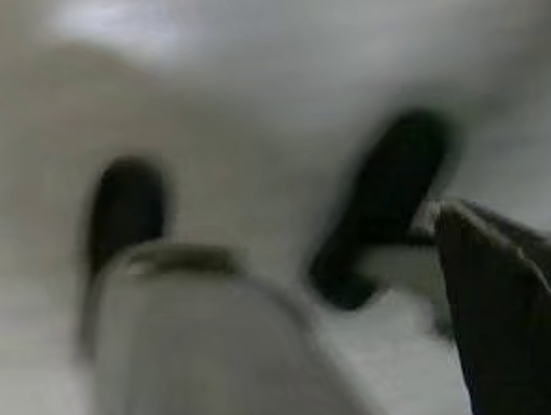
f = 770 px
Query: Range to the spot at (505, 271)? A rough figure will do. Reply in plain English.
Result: Looking through the camera, the spot at (505, 271) is about 10 cm away.
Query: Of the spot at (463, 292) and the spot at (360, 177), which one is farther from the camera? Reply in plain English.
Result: Of the spot at (360, 177) and the spot at (463, 292), the one farther from the camera is the spot at (360, 177).
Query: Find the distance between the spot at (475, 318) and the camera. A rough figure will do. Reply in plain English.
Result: The scene depth at the spot at (475, 318) is 11 cm.
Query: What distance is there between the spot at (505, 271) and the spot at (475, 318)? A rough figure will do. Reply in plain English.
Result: Between the spot at (505, 271) and the spot at (475, 318), the distance is 1 cm.
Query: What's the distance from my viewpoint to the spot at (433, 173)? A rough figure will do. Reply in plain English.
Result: The picture puts the spot at (433, 173) at a depth of 69 cm.
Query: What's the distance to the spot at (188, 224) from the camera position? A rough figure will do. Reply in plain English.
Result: The spot at (188, 224) sits 64 cm from the camera.
